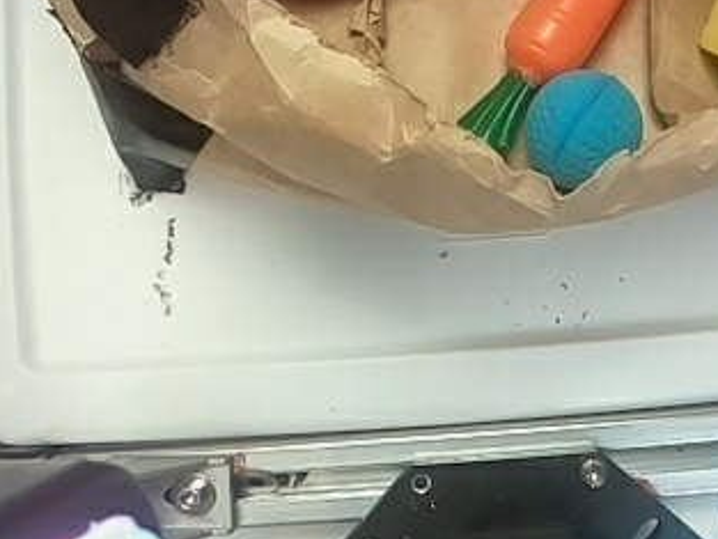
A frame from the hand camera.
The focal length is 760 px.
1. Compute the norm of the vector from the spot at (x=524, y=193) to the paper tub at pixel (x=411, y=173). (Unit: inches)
Estimated: 1.0 inches.
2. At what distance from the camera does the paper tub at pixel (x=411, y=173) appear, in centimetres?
Close to 16.2 centimetres.
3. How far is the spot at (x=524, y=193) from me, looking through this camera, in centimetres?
16.4 centimetres from the camera.
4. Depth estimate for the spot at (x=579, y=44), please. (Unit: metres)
It's 0.247 metres away.
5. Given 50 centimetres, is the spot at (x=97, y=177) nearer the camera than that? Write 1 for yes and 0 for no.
1
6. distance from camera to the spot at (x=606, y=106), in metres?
Close to 0.230 metres.
